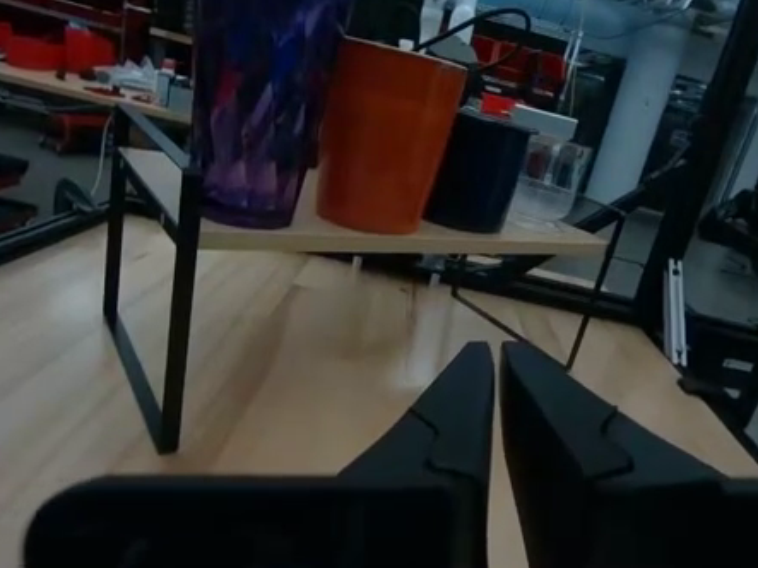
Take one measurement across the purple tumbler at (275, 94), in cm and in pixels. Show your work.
True size ≈ 6.9 cm
Edges: (195, 92), (325, 96)
Apparent size = √((325 - 195)² + (96 - 92)²) = 130 px
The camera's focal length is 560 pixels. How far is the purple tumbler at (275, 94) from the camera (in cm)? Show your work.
Distance = focal length · true size / apparent size = 560 · 6.9 / 130 = 29.7 cm
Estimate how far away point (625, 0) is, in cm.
400.3
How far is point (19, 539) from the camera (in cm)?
25.8
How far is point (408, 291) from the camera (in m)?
0.697
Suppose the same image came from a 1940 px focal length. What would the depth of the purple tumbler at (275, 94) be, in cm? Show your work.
Distance = focal length · true size / apparent size = 1940 · 6.9 / 130 = 103.0 cm
